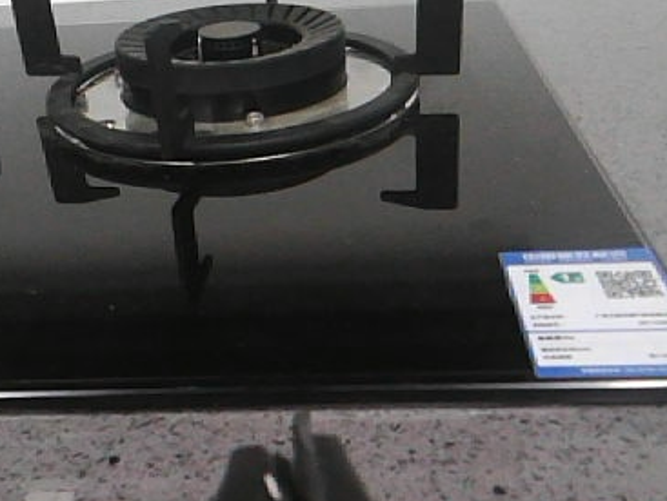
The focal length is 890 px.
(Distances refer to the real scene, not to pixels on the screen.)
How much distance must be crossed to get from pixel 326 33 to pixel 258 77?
0.051 m

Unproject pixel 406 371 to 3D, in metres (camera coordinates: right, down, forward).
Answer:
(0.019, 0.032, 0.238)

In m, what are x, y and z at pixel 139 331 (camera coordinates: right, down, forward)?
(-0.057, 0.024, 0.260)

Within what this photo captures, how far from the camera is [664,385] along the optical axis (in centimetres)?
23.0

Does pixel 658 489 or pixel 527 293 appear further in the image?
pixel 527 293

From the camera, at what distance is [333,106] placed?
0.406 meters

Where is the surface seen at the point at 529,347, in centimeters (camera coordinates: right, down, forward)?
(5.2, 2.6, 24.4)

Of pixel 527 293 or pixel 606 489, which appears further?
pixel 527 293

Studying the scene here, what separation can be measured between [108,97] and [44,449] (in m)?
0.245

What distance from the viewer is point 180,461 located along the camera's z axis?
218 mm

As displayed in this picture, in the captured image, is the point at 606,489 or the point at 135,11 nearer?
the point at 606,489

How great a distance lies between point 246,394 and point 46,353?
62 millimetres

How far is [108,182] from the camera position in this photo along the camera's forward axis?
0.358 meters

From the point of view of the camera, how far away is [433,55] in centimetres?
41.8

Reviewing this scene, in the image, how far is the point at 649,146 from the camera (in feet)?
1.265

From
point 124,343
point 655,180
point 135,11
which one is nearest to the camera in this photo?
point 124,343

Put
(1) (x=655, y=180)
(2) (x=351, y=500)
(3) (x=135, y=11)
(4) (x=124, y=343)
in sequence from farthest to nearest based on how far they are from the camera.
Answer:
1. (3) (x=135, y=11)
2. (1) (x=655, y=180)
3. (4) (x=124, y=343)
4. (2) (x=351, y=500)

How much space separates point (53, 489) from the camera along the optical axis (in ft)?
0.692

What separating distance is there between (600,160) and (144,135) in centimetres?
18.7

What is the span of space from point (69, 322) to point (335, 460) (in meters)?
0.177

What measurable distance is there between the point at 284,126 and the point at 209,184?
0.052 metres

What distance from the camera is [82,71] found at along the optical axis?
452mm

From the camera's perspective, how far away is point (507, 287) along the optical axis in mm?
273
